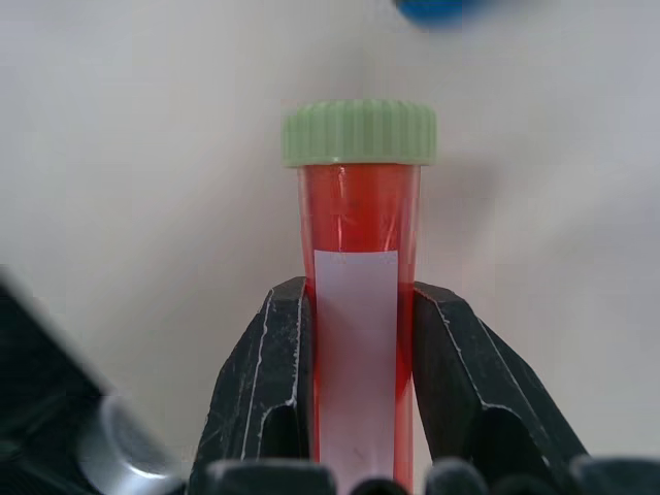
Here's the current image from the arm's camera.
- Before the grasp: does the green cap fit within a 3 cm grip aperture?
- yes
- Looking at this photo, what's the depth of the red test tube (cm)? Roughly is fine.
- It's about 8 cm away.
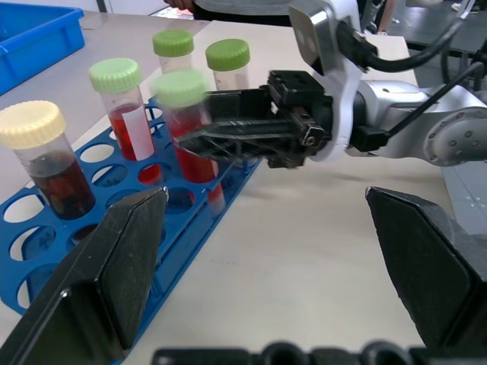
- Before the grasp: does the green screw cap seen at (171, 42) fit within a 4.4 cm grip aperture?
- yes
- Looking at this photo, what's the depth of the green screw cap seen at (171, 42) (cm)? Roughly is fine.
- It's about 24 cm away.
